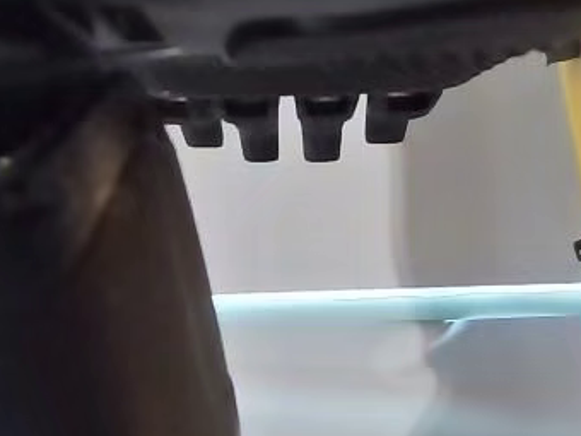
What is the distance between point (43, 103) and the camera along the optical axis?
62mm

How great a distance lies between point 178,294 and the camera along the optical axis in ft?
0.303

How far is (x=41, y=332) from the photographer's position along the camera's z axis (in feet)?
0.232

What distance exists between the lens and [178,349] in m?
0.088

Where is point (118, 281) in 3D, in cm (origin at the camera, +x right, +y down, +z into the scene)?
(-2.6, 1.0, 7.5)

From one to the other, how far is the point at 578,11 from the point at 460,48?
0.012 m

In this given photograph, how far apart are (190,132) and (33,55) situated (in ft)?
0.204

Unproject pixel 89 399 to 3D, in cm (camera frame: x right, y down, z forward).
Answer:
(-3.1, 2.8, 7.7)

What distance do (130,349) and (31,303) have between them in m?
0.018

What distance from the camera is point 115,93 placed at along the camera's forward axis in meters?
0.065

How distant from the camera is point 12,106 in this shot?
6.2 cm

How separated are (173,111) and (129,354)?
0.046 m

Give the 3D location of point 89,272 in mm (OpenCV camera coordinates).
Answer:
(-28, 8, 69)

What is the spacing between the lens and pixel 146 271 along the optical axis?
79 millimetres

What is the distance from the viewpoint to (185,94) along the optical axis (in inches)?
2.75

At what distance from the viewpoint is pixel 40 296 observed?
0.069m
